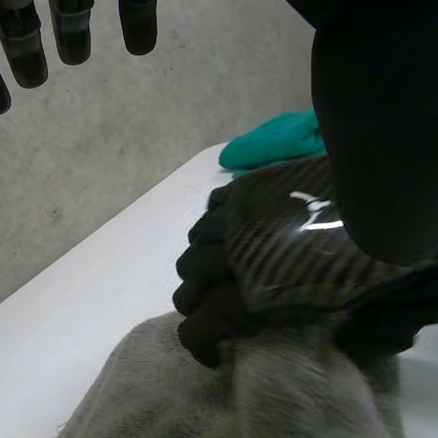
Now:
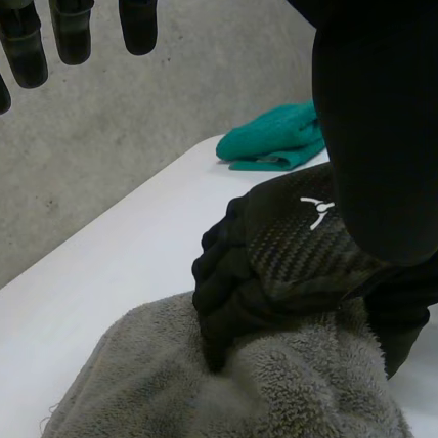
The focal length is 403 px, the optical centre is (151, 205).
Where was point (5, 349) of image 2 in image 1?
[10, 361]
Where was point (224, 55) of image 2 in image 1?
[226, 64]
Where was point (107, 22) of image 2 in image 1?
[109, 32]
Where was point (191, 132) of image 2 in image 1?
[194, 140]
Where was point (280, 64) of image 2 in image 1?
[282, 72]
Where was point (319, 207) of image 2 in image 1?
moved
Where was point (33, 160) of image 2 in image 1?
[36, 170]
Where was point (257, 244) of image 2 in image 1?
moved
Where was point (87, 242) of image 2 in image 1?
[91, 252]
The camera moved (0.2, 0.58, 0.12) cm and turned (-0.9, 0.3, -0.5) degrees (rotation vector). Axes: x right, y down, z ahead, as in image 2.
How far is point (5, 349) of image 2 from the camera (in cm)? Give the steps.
Match in image 1: (10, 361)
Lens distortion: small
Without the rotation = (10, 361) rotated by (0.9, -0.3, 0.5) degrees = (7, 353)
Disparity in y = 353 − 349 = 4 px, too small to triangulate
Depth by eye ≈ 48.1 cm
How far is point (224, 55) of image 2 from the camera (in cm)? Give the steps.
Match in image 1: (226, 64)
Lens distortion: small
Without the rotation = (226, 64) rotated by (0.9, -0.3, 0.5) degrees = (225, 58)
Disparity in y = 58 − 55 = 3 px, too small to triangulate
Depth by eye ≈ 107.4 cm
